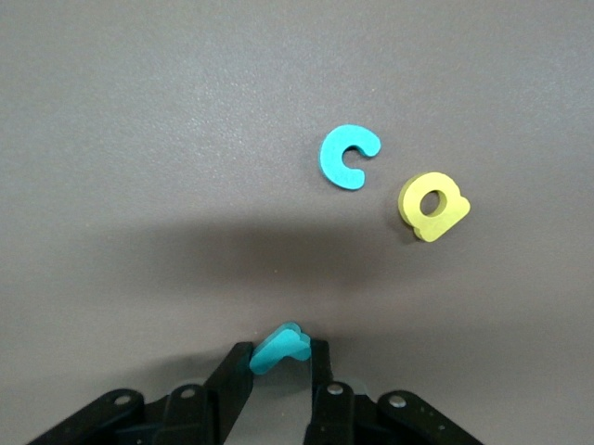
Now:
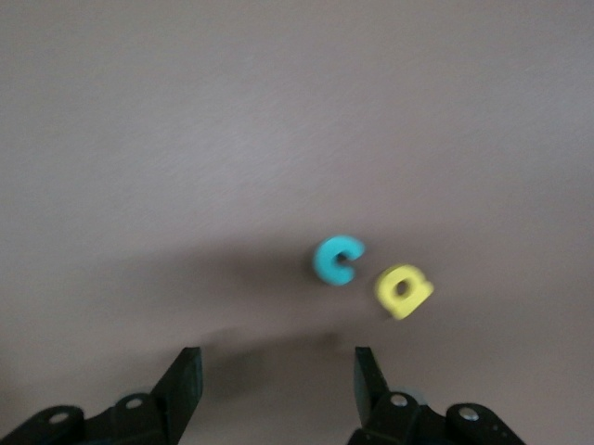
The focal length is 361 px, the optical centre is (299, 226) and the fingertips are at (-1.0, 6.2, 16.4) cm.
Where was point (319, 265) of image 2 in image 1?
[324, 163]
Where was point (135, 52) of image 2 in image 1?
out of view
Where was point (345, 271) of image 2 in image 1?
[358, 171]
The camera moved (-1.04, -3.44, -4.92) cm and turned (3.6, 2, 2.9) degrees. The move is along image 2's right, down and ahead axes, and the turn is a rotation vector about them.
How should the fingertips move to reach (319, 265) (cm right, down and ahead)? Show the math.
Match in image 1: (324, 163)
Lens distortion: small
Corrected for the turn = (324, 163) rotated by (-3.6, -2, -2.9) degrees = (309, 185)
Parallax in y = 185 - 265 = -80 px
Pixels from centre = 185 - 226 = -41 px
Depth = (focal length × move down - pixels from centre × move ahead) / parallax = (361 × (-3.44) - (-41) × (-4.92)) / (-80) = (-1241.84 - 201.72) / (-80) = -1443.56 / (-80) = 18.0 cm
Right of the camera = (x - centre x) × depth / focal length = (319 - 299) × 18.0 / 361 = 1.0 cm
Down from the camera = (y - centre y) × depth / focal length = (265 - 226) × 18.0 / 361 = 1.9 cm
From the fingertips = (right, down, depth) - fingertips = (1.0, 1.9, 18.0) - (-1.0, 6.2, 16.4) = (2.0, -4.3, 1.6) cm
Between the fingers? no
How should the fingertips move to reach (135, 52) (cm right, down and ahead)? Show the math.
Match in image 1: out of view, so can't triangulate
Estimated depth ≈ 18.1 cm
Right of the camera ≈ -8.4 cm
Down from the camera ≈ -8.9 cm
From the fingertips = (right, down, depth) - fingertips = (-8.4, -8.9, 18.1) - (-1.0, 6.2, 16.4) = (-7.4, -15.1, 1.7) cm
Between the fingers? no
